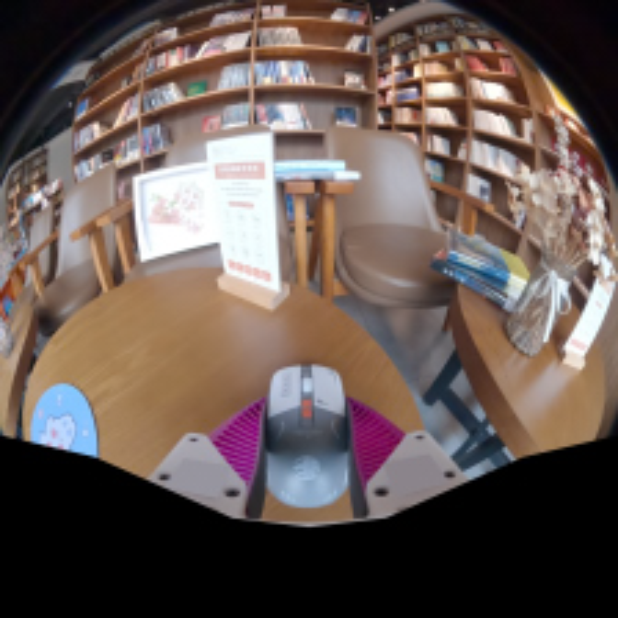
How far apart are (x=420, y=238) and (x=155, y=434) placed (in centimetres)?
91.0

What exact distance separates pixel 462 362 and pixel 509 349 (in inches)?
3.23

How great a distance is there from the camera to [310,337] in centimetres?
27.9

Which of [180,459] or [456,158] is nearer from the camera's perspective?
[180,459]

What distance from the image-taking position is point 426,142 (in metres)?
2.017

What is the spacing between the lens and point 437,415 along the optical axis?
0.686 metres

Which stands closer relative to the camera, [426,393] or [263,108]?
[426,393]

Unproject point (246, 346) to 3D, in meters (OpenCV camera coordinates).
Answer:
(-0.070, 0.043, 0.266)

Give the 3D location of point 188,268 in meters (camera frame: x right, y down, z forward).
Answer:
(-0.219, -0.071, 0.399)

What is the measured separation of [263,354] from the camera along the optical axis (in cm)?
25.7

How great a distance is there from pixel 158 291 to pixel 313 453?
361mm

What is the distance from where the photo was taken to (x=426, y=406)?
72.2 cm

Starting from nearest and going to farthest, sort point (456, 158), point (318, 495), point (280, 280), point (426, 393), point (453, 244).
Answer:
point (318, 495) → point (280, 280) → point (453, 244) → point (426, 393) → point (456, 158)

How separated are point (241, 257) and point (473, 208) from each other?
881 millimetres

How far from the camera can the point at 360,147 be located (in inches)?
30.31

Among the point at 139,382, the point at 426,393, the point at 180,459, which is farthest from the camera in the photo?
the point at 426,393

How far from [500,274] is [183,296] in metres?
0.555

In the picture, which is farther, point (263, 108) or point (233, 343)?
point (263, 108)

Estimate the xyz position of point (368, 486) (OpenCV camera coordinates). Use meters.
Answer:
(0.021, 0.063, 0.066)

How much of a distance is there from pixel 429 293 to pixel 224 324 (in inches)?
19.39

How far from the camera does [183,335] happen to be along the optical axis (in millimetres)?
274

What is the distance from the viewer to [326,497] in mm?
118

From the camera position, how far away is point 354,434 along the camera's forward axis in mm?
107
